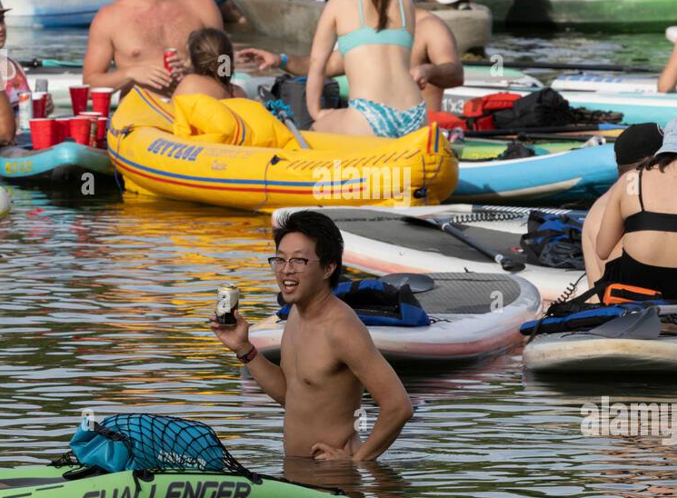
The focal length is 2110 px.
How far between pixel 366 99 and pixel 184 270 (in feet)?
6.16

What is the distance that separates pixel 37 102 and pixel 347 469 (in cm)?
602

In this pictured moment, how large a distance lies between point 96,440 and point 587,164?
6111mm

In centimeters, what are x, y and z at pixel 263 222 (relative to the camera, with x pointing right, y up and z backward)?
(-43, 15, -1193)

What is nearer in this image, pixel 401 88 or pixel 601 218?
pixel 601 218

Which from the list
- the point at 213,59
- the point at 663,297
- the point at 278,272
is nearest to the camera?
the point at 278,272

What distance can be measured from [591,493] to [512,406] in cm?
122

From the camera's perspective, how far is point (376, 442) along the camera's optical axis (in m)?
7.07

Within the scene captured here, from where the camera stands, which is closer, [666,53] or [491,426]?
[491,426]

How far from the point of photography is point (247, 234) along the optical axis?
11.7 metres

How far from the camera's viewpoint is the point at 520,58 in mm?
17641

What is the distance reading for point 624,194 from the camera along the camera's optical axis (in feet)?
28.9

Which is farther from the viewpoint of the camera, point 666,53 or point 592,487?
point 666,53

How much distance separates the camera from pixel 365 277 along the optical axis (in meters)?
10.7

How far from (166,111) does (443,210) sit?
204cm

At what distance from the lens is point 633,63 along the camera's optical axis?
57.4 feet

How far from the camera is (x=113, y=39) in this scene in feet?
42.0

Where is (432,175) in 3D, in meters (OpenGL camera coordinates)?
(0.50, 0.39, -11.30)

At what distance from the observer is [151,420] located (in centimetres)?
653

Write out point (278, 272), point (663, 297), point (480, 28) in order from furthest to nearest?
point (480, 28) → point (663, 297) → point (278, 272)

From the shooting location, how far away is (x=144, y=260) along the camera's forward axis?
36.3 feet

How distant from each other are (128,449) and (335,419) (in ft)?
3.46

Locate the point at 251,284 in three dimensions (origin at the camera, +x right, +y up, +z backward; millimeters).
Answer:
(-432, -178, -10453)
